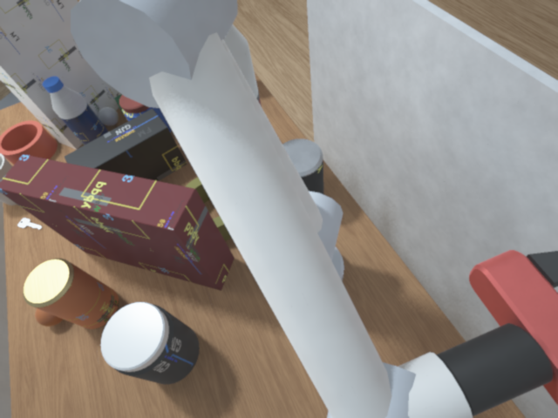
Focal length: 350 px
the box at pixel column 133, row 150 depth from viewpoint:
58.9 cm
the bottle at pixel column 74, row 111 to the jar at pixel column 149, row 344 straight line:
48.9 cm
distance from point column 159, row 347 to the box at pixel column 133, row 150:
34.7 cm
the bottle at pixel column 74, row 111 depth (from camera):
64.8 cm
